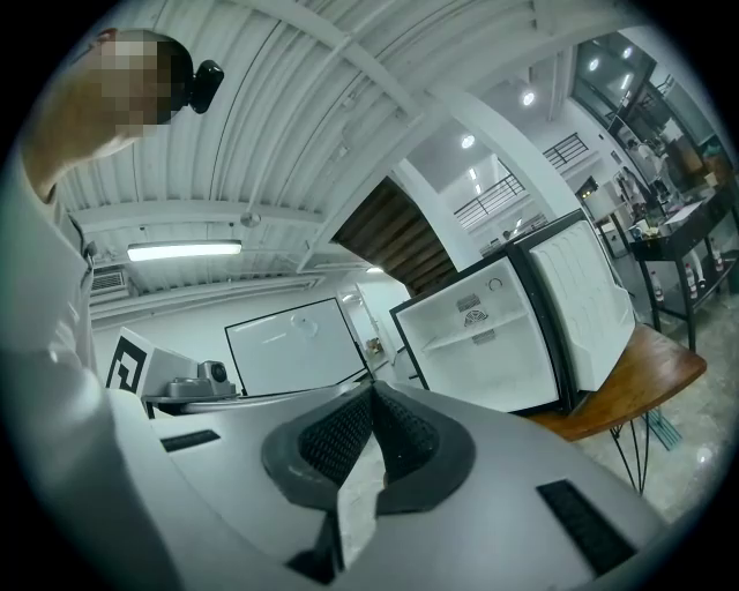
1. The point at (452, 242) — depth, in m? Format: JSON
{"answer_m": 1.44}
2. Estimate depth: the point at (277, 227). Use m. Format: JSON
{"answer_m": 2.02}
3. How far would I have to move to get from the point at (277, 227) to the point at (318, 367) in a straight line, in m? Format: JSON
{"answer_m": 1.79}
